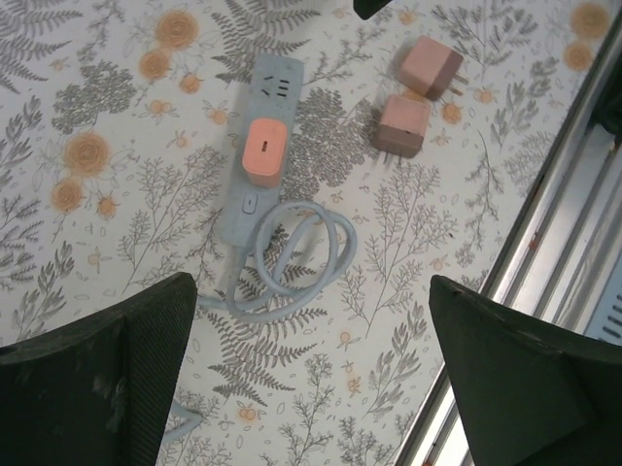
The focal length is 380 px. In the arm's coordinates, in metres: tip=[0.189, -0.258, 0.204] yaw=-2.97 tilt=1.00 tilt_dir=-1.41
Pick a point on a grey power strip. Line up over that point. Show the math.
Grey power strip: at (277, 75)
Going straight down, the gripper lands at: (309, 283)
Offset right in the picture ≈ -0.028 m
Offset up in the picture ≈ 0.182 m
Picture right, in the arm's axes = (cos(yaw), sin(yaw)) = (cos(-2.97), sin(-2.97)) = (-0.985, -0.171)
Picture up, in the arm's axes = (-sin(yaw), cos(yaw)) = (0.171, -0.985)
Move = offset right × picture right + offset up × picture up = -0.028 × (-0.985, -0.171) + 0.182 × (0.171, -0.985) = (0.059, -0.174) m
Target = tip + move = (0.189, -0.258) + (0.059, -0.174) = (0.248, -0.432) m
Length of the move = √(0.059² + (-0.174)²) = 0.184 m
Lined up already (within 0.02 m)? 0.184 ≥ 0.02, so no
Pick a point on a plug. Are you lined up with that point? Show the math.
Plug: at (266, 140)
Going straight down, the gripper lands at: (309, 283)
Offset right in the picture ≈ -0.032 m
Offset up in the picture ≈ 0.104 m
Picture right, in the arm's axes = (cos(yaw), sin(yaw)) = (cos(-2.97), sin(-2.97)) = (-0.985, -0.171)
Picture up, in the arm's axes = (-sin(yaw), cos(yaw)) = (0.171, -0.985)
Move = offset right × picture right + offset up × picture up = -0.032 × (-0.985, -0.171) + 0.104 × (0.171, -0.985) = (0.049, -0.097) m
Target = tip + move = (0.189, -0.258) + (0.049, -0.097) = (0.238, -0.355) m
Length of the move = √(0.049² + (-0.097)²) = 0.109 m
Lined up (within 0.02 m)? 0.109 ≥ 0.02, so no
